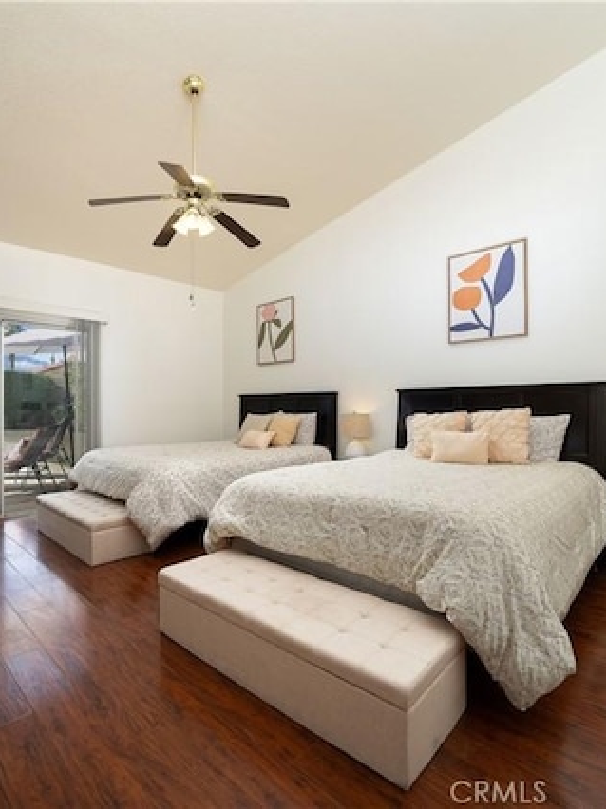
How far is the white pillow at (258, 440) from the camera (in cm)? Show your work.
Edge pixels: (239, 439), (272, 440)
Actual size ≈ 33.2 cm
Apparent size = √((272 - 239)² + (440 - 439)²) = 33 px
Focal length ≈ 430 px
Distance from the camera = focal length · actual size / apparent size = 430 · 33.2 / 33 = 432.6 cm
